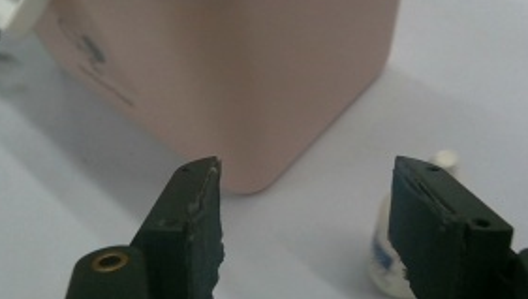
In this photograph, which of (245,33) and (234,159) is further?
(234,159)

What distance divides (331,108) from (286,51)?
0.07 meters

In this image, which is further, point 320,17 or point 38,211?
point 38,211

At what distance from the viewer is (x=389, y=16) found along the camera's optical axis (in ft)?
0.74

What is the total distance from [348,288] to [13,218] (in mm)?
187

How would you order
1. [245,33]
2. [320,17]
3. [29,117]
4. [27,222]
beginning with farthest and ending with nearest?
1. [29,117]
2. [27,222]
3. [320,17]
4. [245,33]

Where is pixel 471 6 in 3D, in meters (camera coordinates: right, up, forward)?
(0.153, 0.106, 0.302)

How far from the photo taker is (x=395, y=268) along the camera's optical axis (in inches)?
6.39

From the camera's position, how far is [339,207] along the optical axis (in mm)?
210

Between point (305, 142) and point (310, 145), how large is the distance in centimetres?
1.4

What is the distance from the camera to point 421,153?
226 mm

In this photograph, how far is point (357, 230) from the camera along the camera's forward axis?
0.20 meters

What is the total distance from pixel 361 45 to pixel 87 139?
0.18 meters

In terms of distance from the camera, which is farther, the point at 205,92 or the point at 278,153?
the point at 278,153

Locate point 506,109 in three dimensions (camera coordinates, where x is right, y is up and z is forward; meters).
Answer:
(0.143, 0.023, 0.238)

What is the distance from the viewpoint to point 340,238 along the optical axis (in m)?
0.20

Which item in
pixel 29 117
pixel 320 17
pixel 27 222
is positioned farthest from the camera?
pixel 29 117

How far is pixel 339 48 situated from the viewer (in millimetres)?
201

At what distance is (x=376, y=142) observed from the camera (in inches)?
9.21

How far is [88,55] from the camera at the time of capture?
22.1cm

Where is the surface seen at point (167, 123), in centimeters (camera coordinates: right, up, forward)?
(-4.8, 1.3, 20.7)

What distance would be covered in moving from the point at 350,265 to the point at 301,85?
8.8 cm

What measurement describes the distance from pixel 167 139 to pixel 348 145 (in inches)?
4.03
